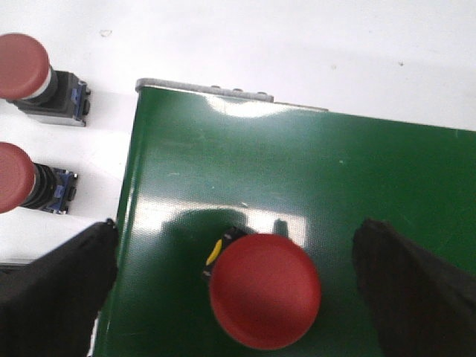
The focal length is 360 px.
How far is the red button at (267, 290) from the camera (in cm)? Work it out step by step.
Real span ≈ 4.1 cm
Edges: (207, 284), (321, 296)
Apparent span = √((321 − 207)² + (296 − 284)²) = 115 px
Depth = focal length × real span / apparent span = 360 × 4.1 / 115 = 12.8 cm
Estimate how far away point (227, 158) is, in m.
0.205
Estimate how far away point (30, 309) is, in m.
0.067
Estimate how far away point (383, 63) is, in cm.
29.4
